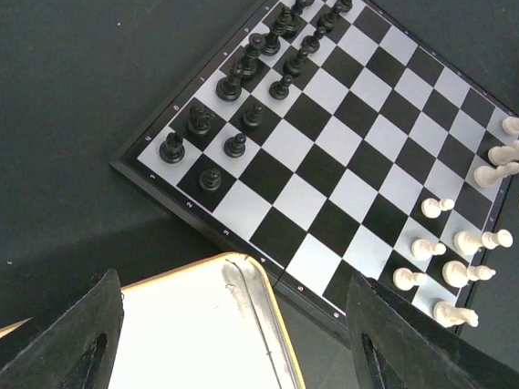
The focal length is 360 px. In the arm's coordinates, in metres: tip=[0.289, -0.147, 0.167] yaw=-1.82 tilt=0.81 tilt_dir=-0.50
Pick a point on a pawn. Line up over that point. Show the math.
Pawn: at (431, 207)
Going straight down, the gripper lands at: (178, 294)
Gap right in the picture: about 0.195 m
Gap up in the picture: about 0.068 m
Picture right, in the arm's axes = (cos(yaw), sin(yaw)) = (cos(-1.82), sin(-1.82)) = (-0.247, -0.969)
Picture up, in the arm's axes = (-sin(yaw), cos(yaw)) = (0.969, -0.247)
Move = gap right * picture right + gap up * picture up = 0.195 * (-0.247, -0.969) + 0.068 * (0.969, -0.247) = (0.018, -0.206) m
New position = tip + move = (0.289, -0.147) + (0.018, -0.206) = (0.307, -0.353) m
Length of the move = sqrt(0.018^2 + (-0.206)^2) = 0.207 m
Already lined up (within 0.02 m)? 0.207 >= 0.02, so no
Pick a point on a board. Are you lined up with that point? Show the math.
Board: at (381, 128)
Going straight down, the gripper lands at: (178, 294)
Gap right in the picture: about 0.161 m
Gap up in the picture: about 0.135 m
Picture right, in the arm's axes = (cos(yaw), sin(yaw)) = (cos(-1.82), sin(-1.82)) = (-0.247, -0.969)
Picture up, in the arm's axes = (-sin(yaw), cos(yaw)) = (0.969, -0.247)
Move = gap right * picture right + gap up * picture up = 0.161 * (-0.247, -0.969) + 0.135 * (0.969, -0.247) = (0.091, -0.189) m
New position = tip + move = (0.289, -0.147) + (0.091, -0.189) = (0.380, -0.336) m
Length of the move = sqrt(0.091^2 + (-0.189)^2) = 0.210 m
Lined up (within 0.02 m)? 0.210 >= 0.02, so no
